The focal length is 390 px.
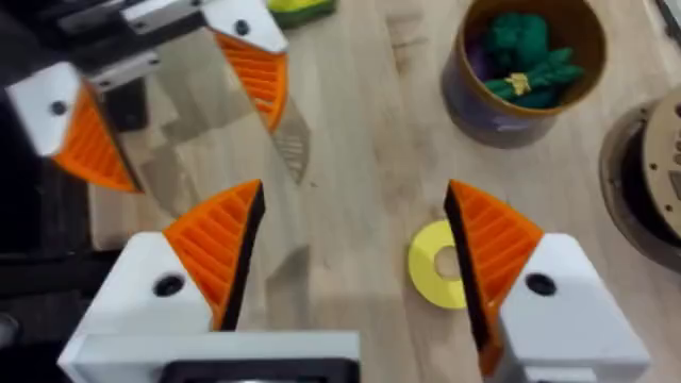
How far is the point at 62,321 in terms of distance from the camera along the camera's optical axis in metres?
1.24

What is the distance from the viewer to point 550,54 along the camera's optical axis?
39.1cm

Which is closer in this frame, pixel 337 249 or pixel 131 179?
pixel 131 179

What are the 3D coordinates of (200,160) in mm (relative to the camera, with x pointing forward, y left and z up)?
(432, 160, 28)

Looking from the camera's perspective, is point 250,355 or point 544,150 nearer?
point 250,355

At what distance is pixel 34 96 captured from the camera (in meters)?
0.25

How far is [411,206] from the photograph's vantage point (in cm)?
42.9

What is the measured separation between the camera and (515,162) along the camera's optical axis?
1.455 ft

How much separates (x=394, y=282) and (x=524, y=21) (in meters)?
0.30

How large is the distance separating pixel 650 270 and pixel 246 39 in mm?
473

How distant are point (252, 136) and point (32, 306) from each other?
127.9 centimetres

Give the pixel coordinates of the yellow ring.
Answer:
(437, 263)

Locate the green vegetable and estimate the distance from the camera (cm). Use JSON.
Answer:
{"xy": [524, 55], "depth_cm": 38.7}

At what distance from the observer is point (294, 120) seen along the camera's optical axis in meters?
0.44

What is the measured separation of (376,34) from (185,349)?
0.44 metres

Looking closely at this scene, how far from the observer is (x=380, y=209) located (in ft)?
1.40

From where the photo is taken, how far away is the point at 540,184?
17.31 inches

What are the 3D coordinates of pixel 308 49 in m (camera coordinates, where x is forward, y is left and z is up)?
(0.460, 0.044, 0.161)

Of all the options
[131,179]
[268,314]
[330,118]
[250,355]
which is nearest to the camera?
[250,355]
